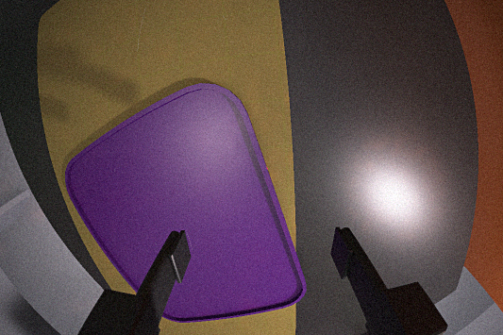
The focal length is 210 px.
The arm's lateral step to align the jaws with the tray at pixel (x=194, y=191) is 7 centimetres to the left.
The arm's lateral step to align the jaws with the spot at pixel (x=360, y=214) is 12 centimetres to the right.
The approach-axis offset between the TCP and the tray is 11 centimetres.
